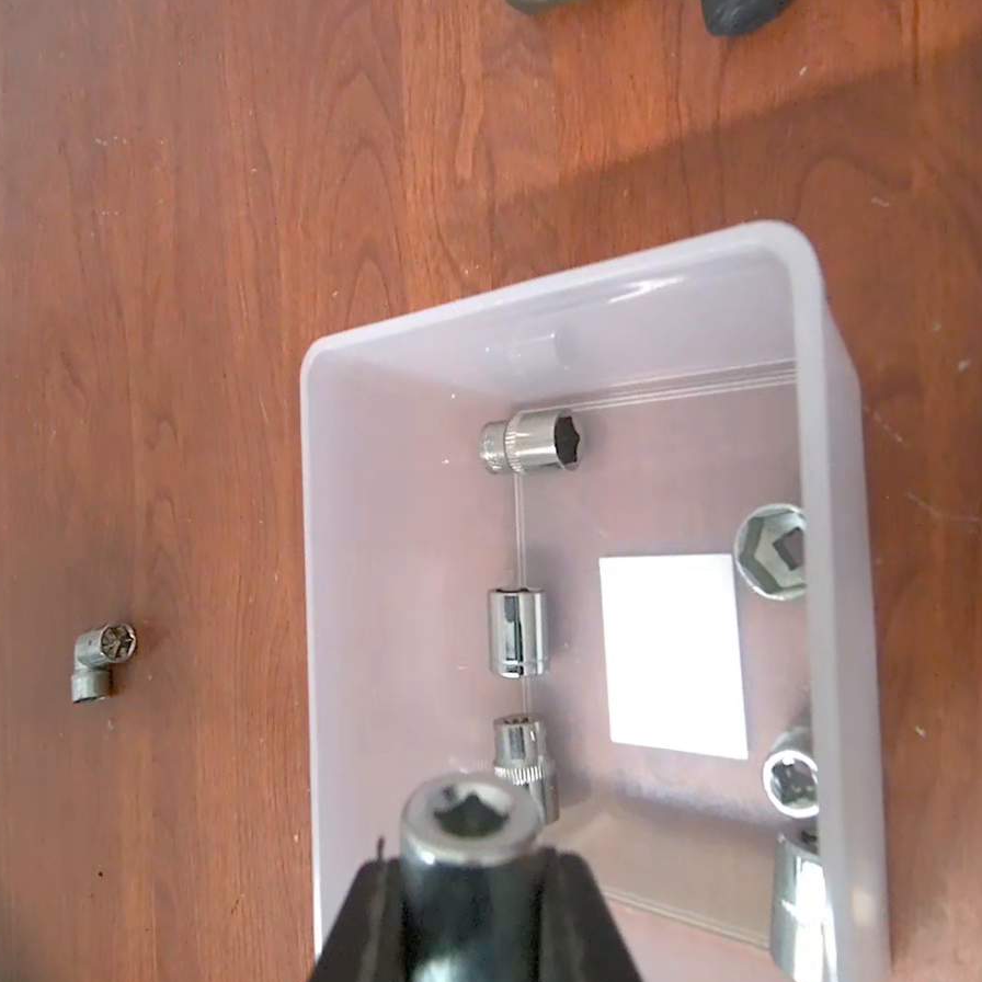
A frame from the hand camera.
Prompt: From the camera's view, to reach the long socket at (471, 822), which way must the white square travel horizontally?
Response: Left

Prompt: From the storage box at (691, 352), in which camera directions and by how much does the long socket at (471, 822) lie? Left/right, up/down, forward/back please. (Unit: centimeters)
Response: Left 4.6 centimetres, down 6.0 centimetres, back 8.1 centimetres

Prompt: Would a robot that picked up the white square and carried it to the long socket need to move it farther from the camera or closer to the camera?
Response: Closer

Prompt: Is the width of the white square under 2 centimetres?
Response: No

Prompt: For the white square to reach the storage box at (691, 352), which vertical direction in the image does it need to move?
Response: Up

